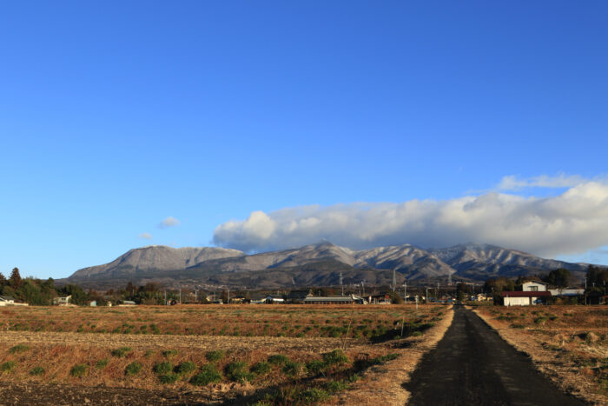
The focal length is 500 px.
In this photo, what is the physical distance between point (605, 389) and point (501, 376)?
184 inches

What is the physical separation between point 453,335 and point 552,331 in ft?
44.6

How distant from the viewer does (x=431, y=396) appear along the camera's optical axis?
19.8m

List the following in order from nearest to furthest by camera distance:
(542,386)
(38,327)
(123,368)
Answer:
(542,386)
(123,368)
(38,327)

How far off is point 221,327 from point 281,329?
26.3 ft

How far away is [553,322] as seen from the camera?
243 feet

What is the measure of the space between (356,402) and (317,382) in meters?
4.68

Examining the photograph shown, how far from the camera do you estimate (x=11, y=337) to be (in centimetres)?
5062

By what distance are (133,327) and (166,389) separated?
41.5 meters

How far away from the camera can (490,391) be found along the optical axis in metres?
20.8

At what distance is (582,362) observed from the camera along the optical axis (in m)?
28.5

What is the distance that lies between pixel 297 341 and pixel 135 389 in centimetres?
2321

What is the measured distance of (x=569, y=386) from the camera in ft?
71.7

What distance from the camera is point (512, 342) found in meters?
42.3

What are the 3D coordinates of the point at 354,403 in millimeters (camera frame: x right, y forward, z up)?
(1798, 17781, -7098)

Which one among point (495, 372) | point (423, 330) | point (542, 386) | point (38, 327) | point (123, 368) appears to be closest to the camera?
point (542, 386)

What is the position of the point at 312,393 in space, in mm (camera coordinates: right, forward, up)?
(305, 18578, -7031)

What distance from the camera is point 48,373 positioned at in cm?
3091

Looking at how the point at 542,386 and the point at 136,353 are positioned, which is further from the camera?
the point at 136,353

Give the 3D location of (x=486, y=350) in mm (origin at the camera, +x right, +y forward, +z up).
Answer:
(13209, 36312, -10668)

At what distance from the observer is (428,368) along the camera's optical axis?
2712cm

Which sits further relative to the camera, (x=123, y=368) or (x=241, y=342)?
(x=241, y=342)

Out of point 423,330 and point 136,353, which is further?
point 423,330
